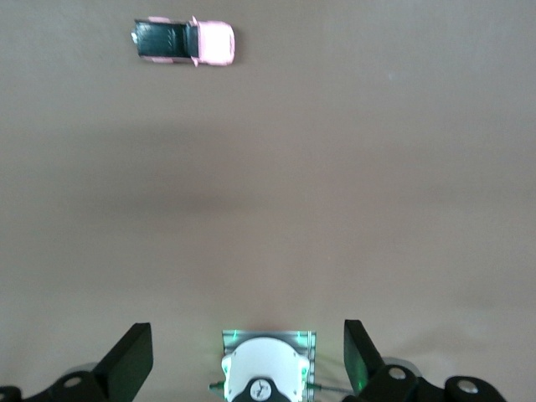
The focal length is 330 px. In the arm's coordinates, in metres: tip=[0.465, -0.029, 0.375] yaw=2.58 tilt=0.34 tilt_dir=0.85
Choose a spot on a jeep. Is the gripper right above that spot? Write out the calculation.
Jeep: pixel (185, 43)
Spot straight below the gripper: (275, 144)
Gap right in the image ≈ -0.115 m
Gap up in the image ≈ 0.145 m
Image right, in the arm's axes = (cos(yaw), sin(yaw)) = (cos(2.58), sin(2.58)) = (-0.846, 0.533)
Image up, in the arm's axes = (-sin(yaw), cos(yaw)) = (-0.533, -0.846)
Move = gap right × image right + gap up × image up = -0.115 × (-0.846, 0.533) + 0.145 × (-0.533, -0.846) = (0.020, -0.184) m
Goal = tip + move = (0.465, -0.029) + (0.020, -0.184) = (0.485, -0.213) m
Length of the move = √(0.020² + (-0.184)²) = 0.185 m
Lined up (within 0.02 m)? 0.185 ≥ 0.02, so no
